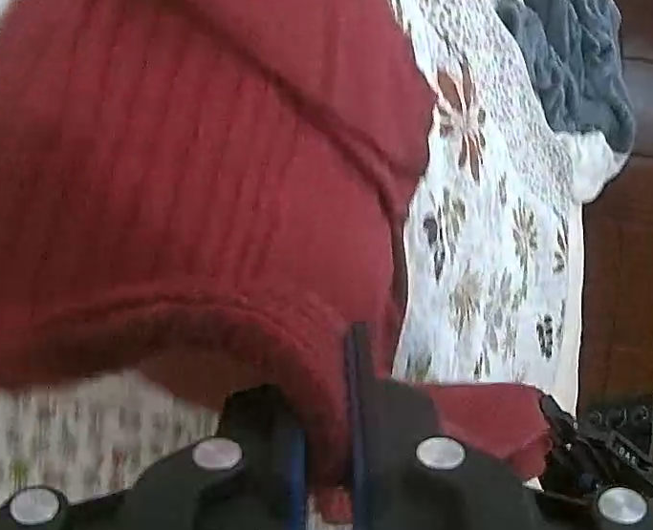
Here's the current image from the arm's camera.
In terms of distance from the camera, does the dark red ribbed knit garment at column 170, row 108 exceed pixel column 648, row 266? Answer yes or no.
no
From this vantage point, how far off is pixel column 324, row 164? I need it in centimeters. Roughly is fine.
approximately 44 cm
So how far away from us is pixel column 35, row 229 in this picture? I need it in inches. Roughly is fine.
approximately 9 in
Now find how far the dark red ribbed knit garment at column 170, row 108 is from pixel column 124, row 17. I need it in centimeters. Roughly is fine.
approximately 5 cm
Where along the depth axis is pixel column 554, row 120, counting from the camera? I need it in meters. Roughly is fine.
approximately 1.24 m
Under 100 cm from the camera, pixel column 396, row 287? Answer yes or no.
yes
